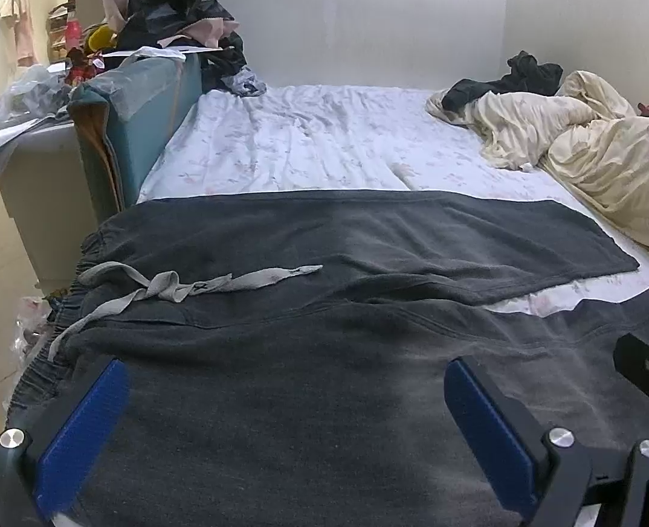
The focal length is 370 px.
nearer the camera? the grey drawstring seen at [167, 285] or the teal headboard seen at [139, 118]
The grey drawstring sits closer.

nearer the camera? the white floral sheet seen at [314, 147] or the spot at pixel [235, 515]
The spot at pixel [235, 515] sits closer.

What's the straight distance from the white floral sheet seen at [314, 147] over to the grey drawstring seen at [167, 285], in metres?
It comes to 0.539 m.

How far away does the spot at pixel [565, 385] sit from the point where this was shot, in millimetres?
Approximately 335 mm.

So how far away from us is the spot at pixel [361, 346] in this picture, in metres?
Roughly 0.356 m from the viewpoint.

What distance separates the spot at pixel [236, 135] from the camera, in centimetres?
83.3 cm.

